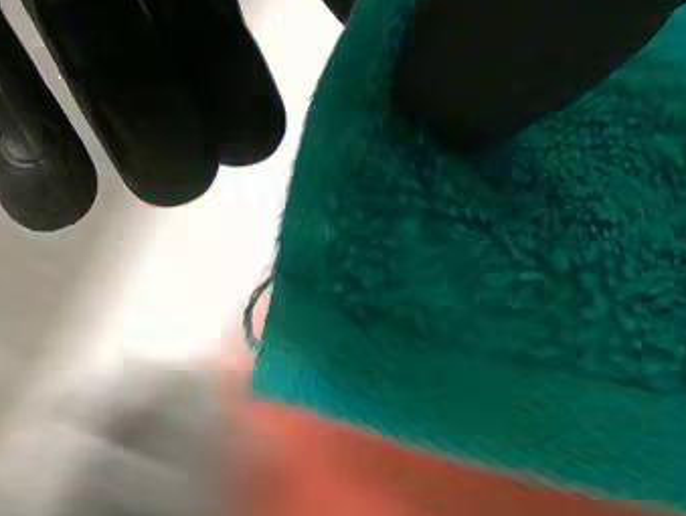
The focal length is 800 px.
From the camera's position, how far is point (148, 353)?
1.583ft

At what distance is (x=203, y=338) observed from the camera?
44.0cm

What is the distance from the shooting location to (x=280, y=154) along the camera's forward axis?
1.503 ft

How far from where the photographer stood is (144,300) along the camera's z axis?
51.2 cm

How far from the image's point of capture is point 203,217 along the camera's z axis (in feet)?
1.64

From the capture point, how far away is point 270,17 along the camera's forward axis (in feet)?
1.79

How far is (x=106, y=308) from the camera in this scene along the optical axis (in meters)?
0.55
